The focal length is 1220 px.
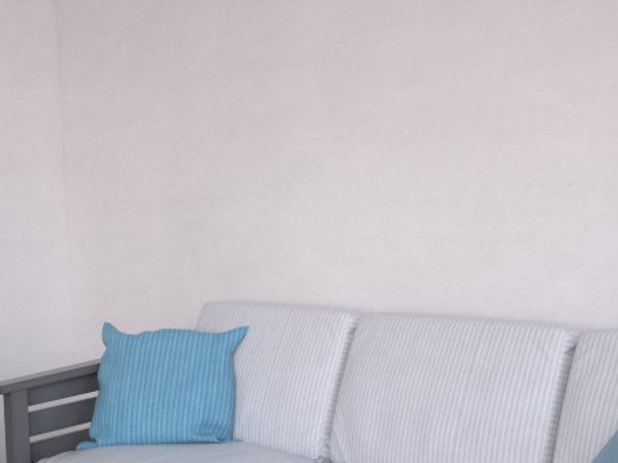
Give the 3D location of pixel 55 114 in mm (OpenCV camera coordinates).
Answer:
(-962, -444, 4546)

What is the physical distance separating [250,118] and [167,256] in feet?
2.11

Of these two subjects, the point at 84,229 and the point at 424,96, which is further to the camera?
the point at 84,229

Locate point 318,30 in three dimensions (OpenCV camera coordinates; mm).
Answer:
(27, -574, 3467)

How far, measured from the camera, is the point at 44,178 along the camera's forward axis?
4.52 m

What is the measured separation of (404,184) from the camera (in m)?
3.26

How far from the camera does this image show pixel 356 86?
11.0 feet

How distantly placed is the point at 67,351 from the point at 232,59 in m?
1.45

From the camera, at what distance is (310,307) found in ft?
10.9

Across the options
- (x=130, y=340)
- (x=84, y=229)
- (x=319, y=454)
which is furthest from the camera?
(x=84, y=229)

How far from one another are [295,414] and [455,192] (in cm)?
71

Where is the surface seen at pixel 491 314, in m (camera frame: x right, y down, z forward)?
(0.45, 0.20, 3.07)

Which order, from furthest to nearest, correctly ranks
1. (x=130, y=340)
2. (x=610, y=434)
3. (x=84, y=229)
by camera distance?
(x=84, y=229) → (x=130, y=340) → (x=610, y=434)

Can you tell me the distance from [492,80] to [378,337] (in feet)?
2.28

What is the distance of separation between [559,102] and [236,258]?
1301mm

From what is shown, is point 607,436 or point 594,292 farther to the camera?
point 594,292

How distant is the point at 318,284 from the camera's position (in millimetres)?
3534

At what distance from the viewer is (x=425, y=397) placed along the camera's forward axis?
2.87 m

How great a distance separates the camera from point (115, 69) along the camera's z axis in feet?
14.0

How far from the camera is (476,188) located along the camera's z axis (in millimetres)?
3074

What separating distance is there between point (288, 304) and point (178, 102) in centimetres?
95

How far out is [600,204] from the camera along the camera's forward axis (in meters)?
2.81
